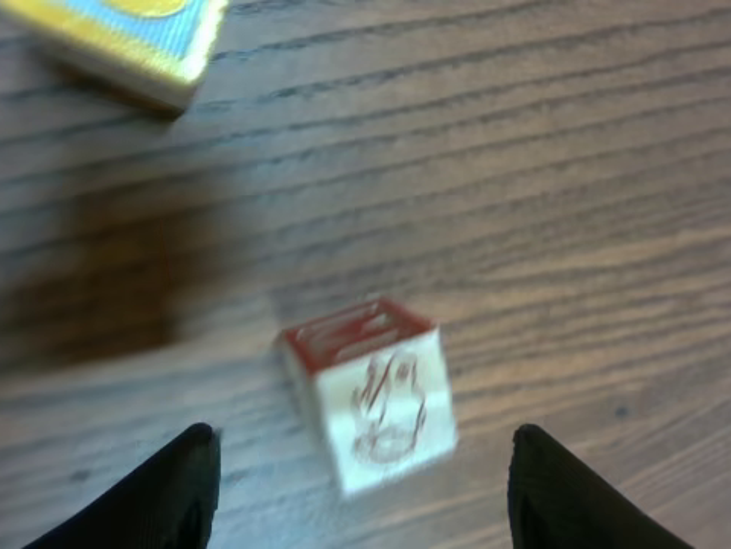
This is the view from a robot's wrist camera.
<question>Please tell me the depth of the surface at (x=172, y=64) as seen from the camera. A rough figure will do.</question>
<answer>8 centimetres</answer>
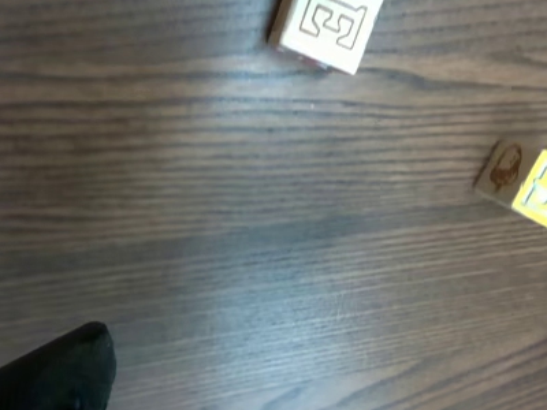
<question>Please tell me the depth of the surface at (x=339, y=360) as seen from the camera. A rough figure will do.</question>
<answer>23 centimetres</answer>
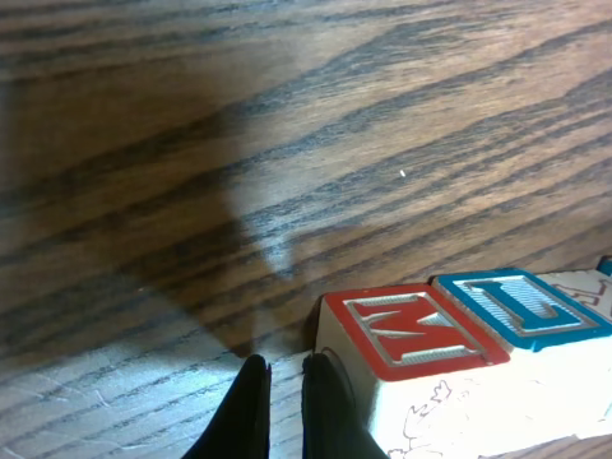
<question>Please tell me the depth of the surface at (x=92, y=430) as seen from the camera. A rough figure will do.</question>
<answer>9 centimetres</answer>
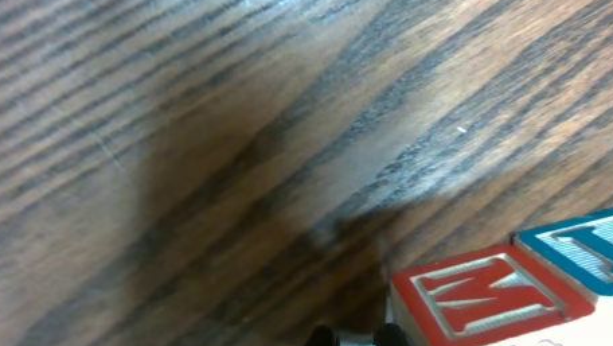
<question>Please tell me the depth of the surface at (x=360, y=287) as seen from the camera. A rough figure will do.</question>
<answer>10 centimetres</answer>
